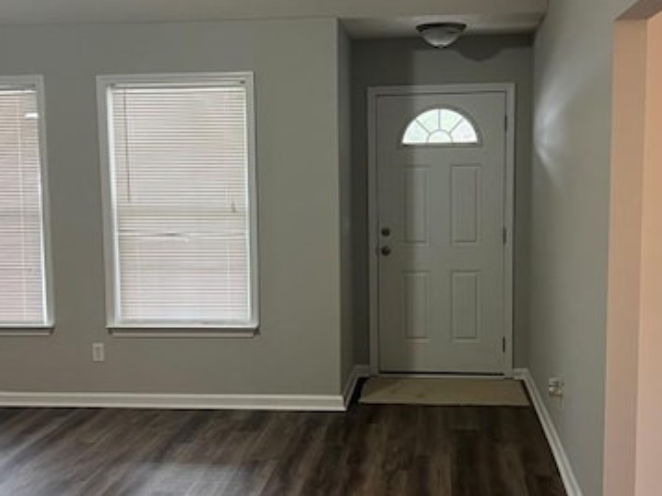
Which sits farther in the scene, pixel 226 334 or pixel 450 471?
pixel 226 334

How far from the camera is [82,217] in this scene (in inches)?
185

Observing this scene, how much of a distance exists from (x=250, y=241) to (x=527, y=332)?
2140 mm

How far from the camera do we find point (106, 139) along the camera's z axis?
466cm

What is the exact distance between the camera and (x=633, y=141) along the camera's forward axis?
257 centimetres

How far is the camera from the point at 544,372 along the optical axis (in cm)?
441

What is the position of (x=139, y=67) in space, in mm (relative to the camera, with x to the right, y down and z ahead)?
(-1180, -1111, 4606)

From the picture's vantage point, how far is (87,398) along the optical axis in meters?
4.81

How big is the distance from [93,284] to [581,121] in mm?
3121

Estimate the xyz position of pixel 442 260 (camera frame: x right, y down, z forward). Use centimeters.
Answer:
(82, 9, 537)

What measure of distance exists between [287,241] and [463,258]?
1.45 meters

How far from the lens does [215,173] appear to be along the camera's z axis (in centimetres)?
465

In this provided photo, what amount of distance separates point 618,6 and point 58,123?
11.3 feet

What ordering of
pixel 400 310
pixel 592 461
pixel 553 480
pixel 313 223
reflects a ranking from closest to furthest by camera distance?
pixel 592 461
pixel 553 480
pixel 313 223
pixel 400 310

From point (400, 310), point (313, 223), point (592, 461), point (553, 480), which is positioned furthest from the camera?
point (400, 310)

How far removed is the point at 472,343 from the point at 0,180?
11.2ft

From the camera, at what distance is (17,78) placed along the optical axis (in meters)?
4.68

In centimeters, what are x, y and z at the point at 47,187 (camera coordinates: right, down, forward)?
(-179, -38, 470)

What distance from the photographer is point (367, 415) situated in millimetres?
4554

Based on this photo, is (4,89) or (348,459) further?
(4,89)

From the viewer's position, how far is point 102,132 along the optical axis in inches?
183

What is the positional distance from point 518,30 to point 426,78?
0.70 metres

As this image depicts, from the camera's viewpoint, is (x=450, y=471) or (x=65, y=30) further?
(x=65, y=30)
